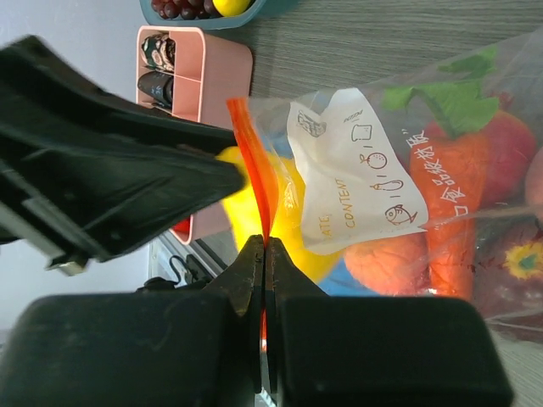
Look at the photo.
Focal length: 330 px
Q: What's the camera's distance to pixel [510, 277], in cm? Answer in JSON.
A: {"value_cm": 24.7}
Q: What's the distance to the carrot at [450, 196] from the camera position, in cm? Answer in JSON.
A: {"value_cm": 24.7}
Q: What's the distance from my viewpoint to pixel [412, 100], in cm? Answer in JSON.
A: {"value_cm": 28.9}
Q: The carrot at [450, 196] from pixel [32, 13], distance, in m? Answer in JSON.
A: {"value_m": 0.674}
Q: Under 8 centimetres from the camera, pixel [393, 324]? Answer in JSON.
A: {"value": true}
